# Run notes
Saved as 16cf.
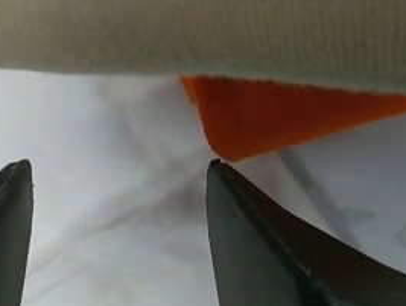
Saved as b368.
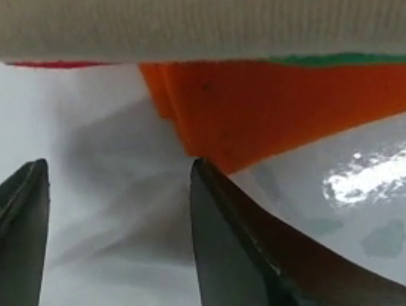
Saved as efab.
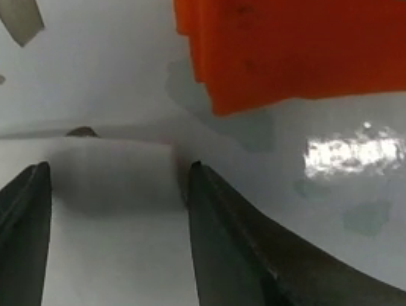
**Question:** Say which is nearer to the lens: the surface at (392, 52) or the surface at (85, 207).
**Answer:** The surface at (392, 52).

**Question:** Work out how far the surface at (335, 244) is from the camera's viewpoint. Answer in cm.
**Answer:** 16.0cm.

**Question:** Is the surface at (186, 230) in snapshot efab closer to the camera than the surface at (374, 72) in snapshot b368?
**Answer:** No.

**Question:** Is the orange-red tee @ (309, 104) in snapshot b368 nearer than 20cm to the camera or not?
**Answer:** Yes.

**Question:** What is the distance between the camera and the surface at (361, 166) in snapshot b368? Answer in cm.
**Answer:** 15.8cm.

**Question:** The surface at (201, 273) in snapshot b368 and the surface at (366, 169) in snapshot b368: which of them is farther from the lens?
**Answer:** The surface at (366, 169) in snapshot b368.

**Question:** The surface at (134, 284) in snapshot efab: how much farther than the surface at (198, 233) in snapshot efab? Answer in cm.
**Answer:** 3.8cm.

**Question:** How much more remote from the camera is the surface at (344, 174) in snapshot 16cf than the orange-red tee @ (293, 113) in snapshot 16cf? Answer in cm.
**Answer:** 2.2cm.

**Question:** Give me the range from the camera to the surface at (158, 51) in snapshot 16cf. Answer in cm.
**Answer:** 6.2cm.

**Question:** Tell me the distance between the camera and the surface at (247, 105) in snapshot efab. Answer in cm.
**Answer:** 13.0cm.

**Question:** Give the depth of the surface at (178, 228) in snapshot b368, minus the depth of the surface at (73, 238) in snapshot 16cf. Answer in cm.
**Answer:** -3.0cm.

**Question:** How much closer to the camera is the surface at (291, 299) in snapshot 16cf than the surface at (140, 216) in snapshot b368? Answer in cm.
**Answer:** 8.6cm.

